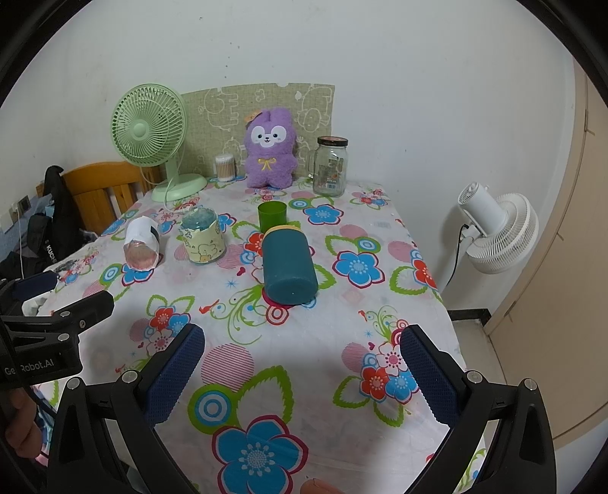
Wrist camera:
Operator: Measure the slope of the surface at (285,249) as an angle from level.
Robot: 6 deg
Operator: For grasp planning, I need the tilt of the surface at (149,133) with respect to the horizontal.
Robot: 82 deg
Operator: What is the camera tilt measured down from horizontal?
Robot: 36 deg
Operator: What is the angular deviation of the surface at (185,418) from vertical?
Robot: 90 deg
